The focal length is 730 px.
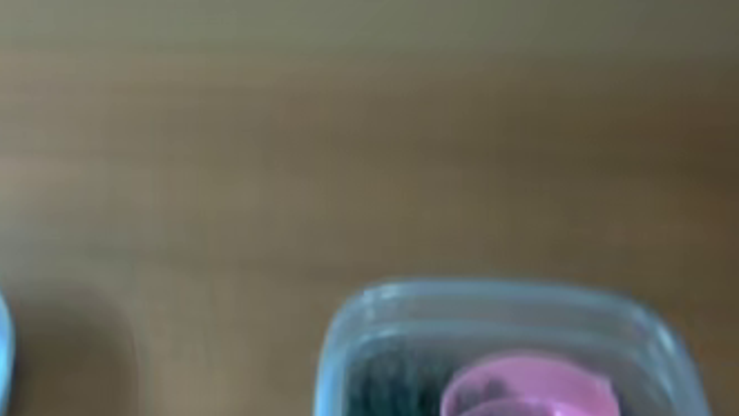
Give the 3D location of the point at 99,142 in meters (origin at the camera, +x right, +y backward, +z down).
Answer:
(-0.202, -0.518, -0.049)

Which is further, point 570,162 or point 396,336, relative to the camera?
point 570,162

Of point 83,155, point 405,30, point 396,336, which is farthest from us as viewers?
point 405,30

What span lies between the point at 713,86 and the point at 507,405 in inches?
13.95

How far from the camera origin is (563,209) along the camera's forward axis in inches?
19.48

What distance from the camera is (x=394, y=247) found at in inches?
18.35

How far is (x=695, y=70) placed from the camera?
1.971 feet

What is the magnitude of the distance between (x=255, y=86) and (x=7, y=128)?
19.5cm

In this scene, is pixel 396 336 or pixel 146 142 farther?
pixel 146 142

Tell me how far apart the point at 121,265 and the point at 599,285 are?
29.2 centimetres

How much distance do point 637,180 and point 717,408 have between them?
0.165 m

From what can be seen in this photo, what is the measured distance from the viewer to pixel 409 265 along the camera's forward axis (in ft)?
1.500

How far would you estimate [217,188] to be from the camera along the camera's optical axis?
492mm

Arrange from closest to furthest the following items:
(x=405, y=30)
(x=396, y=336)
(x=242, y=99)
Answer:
(x=396, y=336) → (x=242, y=99) → (x=405, y=30)

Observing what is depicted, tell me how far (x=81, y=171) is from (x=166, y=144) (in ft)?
0.210

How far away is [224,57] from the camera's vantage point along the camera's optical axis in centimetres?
59.3

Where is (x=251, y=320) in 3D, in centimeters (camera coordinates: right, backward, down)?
(-7.0, -42.2, 6.6)

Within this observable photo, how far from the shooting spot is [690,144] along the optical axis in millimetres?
542

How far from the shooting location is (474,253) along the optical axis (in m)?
0.465

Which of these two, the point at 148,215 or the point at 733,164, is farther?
the point at 733,164

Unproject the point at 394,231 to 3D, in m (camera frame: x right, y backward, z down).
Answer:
(0.014, -0.475, 0.015)

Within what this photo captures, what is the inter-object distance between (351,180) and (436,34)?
0.546 feet

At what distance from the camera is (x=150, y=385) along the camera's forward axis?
38.9cm
